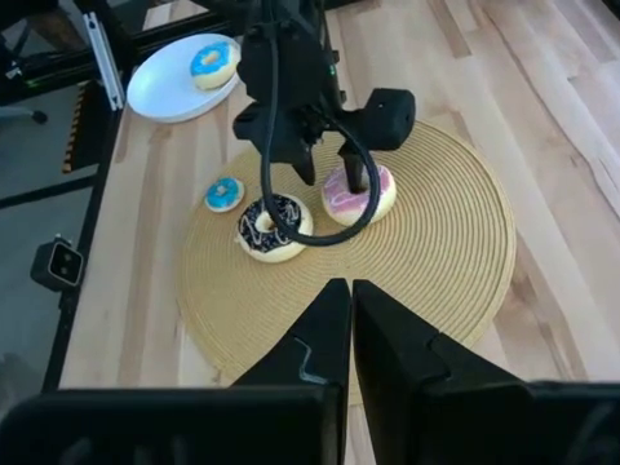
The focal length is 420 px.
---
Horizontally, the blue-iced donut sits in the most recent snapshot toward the left.
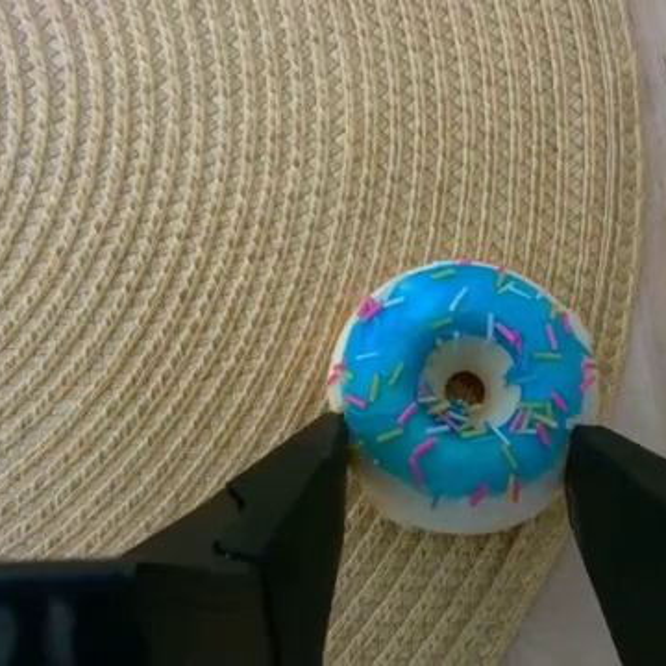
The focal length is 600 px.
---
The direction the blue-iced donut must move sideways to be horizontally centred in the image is left.
